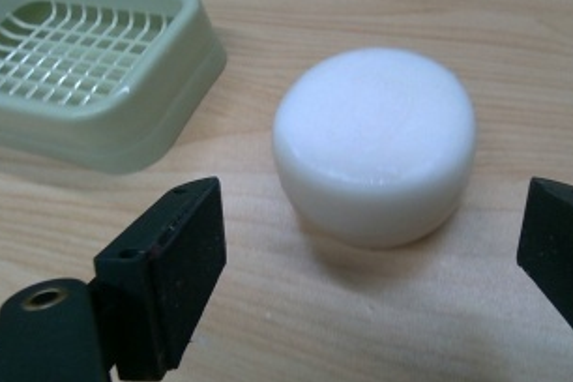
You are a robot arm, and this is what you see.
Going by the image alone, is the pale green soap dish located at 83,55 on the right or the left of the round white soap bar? Left.
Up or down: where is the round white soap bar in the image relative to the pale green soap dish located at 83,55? Down.
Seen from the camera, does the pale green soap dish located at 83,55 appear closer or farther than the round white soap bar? Farther.
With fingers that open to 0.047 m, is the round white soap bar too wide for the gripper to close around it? Yes.
